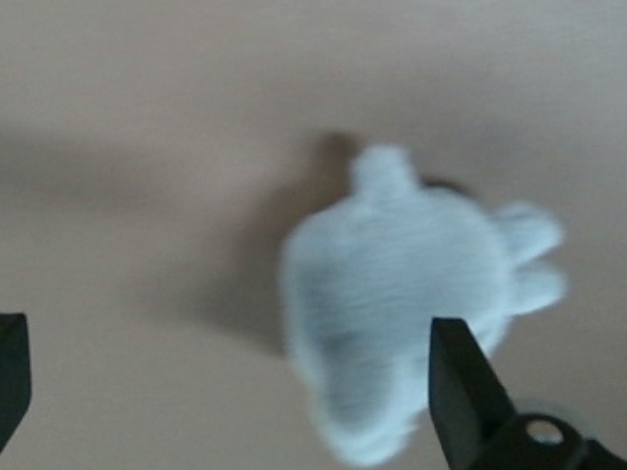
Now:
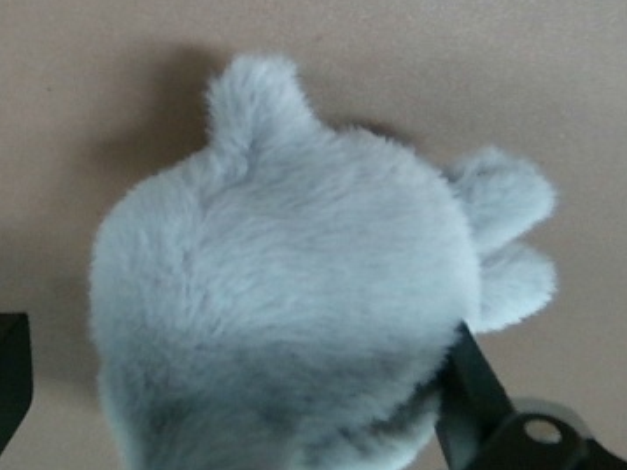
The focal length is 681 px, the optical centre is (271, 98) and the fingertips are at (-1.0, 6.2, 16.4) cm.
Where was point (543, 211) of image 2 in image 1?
[556, 241]
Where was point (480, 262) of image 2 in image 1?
[508, 267]
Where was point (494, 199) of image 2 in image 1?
[523, 233]
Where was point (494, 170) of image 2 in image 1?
[523, 216]
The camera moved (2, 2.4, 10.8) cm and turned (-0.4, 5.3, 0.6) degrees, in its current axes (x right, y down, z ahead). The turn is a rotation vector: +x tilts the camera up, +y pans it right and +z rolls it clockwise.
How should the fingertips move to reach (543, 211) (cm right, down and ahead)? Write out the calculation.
Same point in image 1: (556, 241)
Lens distortion: small
With the camera's turn undone = (556, 241) rotated by (0.4, -5.3, -0.6) degrees = (486, 229)
Parallax in x = 486 − 543 = -57 px
Pixels from centre = 486 − 271 = 215 px
Depth = (focal length × move right − pixels from centre × move ahead) ÷ parallax = (681 × 2 − 215 × 10.8) ÷ (-57) = (1362 − 2322) ÷ (-57) = -960 ÷ (-57) = 16.8 cm
Right of the camera = (x − centre x) × depth ÷ focal length = (543 − 271) × 16.8 ÷ 681 = 6.7 cm
Down from the camera = (y − centre y) × depth ÷ focal length = (211 − 98) × 16.8 ÷ 681 = 2.8 cm
Offset = (right, down, depth) − fingertips = (6.7, 2.8, 16.8) − (-1.0, 6.2, 16.4) = (7.7, -3.4, 0.4) cm
Between the fingers? no
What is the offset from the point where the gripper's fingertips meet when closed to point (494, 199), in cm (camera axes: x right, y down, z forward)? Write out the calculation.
Same point in image 1: (523, 233)
Lens distortion: small
With the camera's turn undone = (523, 233) rotated by (0.4, -5.3, -0.6) degrees = (455, 222)
Parallax in x = 455 − 494 = -39 px
Pixels from centre = 455 − 271 = 184 px
Depth = (focal length × move right − pixels from centre × move ahead) ÷ parallax = (681 × 2 − 184 × 10.8) ÷ (-39) = (1362 − 1987.2) ÷ (-39) = -625.2 ÷ (-39) = 16.0 cm
Right of the camera = (x − centre x) × depth ÷ focal length = (494 − 271) × 16.0 ÷ 681 = 5.2 cm
Down from the camera = (y − centre y) × depth ÷ focal length = (199 − 98) × 16.0 ÷ 681 = 2.4 cm
Offset = (right, down, depth) − fingertips = (5.2, 2.4, 16.0) − (-1.0, 6.2, 16.4) = (6.2, -3.8, -0.4) cm
Between the fingers? no
